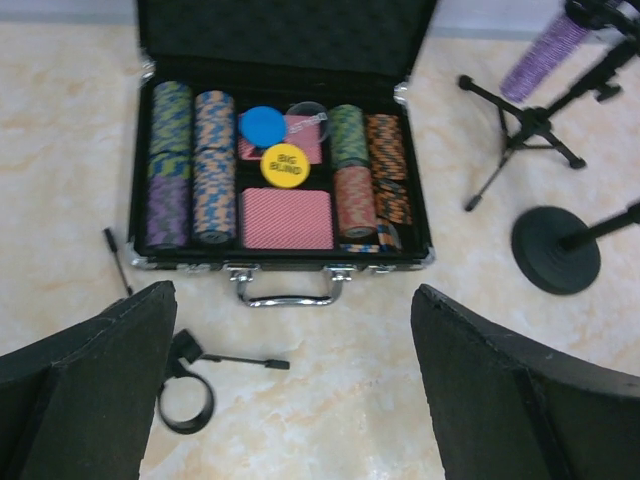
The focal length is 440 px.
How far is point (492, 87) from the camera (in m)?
0.60
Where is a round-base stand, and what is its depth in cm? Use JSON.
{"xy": [562, 271], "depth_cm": 49.3}
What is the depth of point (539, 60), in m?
0.48
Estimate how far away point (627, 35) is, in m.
0.39
